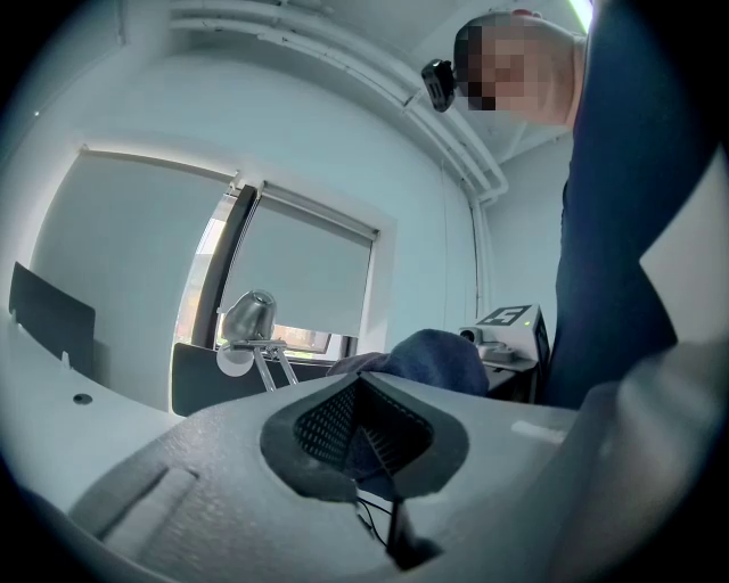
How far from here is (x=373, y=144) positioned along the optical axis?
925mm

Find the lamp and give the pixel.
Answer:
(251,320)

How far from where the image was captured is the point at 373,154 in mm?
906

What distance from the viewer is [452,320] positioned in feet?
3.744

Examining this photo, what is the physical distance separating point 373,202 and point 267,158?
550mm

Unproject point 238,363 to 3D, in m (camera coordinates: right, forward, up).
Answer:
(-0.151, 0.171, -0.090)

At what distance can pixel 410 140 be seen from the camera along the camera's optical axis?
1.189m

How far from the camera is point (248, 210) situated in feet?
2.347

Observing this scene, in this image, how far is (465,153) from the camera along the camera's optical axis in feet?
3.926

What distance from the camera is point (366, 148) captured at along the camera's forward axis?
883 mm

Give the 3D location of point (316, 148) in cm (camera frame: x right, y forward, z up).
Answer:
(-24.0, 70.4, 71.0)

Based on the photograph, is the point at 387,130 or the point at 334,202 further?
the point at 387,130

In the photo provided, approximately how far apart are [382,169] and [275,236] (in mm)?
747

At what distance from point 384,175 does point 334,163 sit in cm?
33.1

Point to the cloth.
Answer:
(433, 359)

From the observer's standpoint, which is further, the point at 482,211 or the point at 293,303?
the point at 482,211

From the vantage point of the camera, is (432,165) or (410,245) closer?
(410,245)

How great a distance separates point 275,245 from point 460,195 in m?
1.836

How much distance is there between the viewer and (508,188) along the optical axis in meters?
1.510
